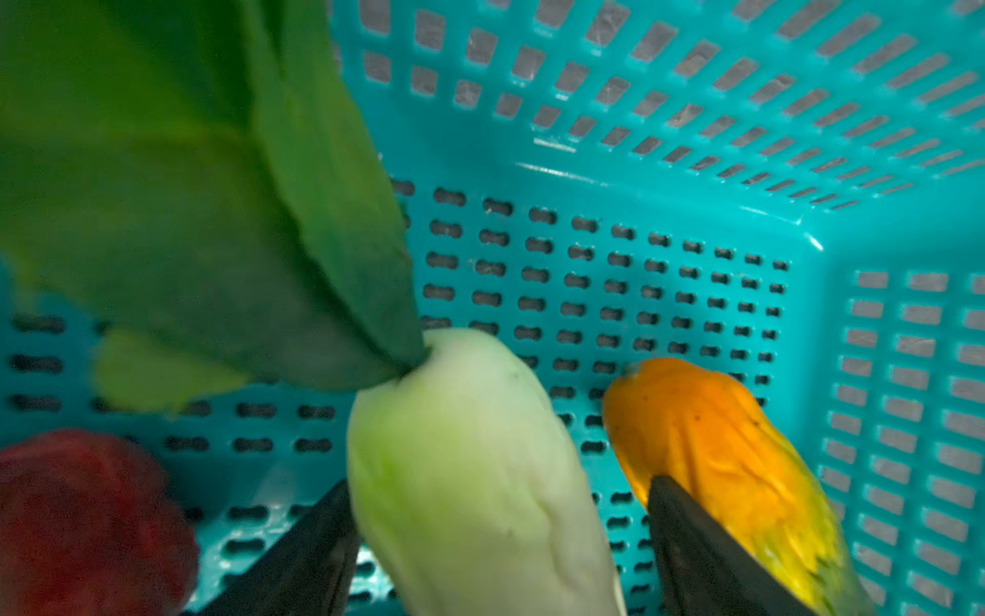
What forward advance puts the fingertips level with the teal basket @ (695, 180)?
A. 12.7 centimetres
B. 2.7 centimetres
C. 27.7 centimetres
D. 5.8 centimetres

D. 5.8 centimetres

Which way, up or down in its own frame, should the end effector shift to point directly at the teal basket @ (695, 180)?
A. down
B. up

B. up

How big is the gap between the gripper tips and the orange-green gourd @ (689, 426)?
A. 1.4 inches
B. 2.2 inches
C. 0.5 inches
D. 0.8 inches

B. 2.2 inches

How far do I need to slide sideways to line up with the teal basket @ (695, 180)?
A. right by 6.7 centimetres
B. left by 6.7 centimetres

A. right by 6.7 centimetres

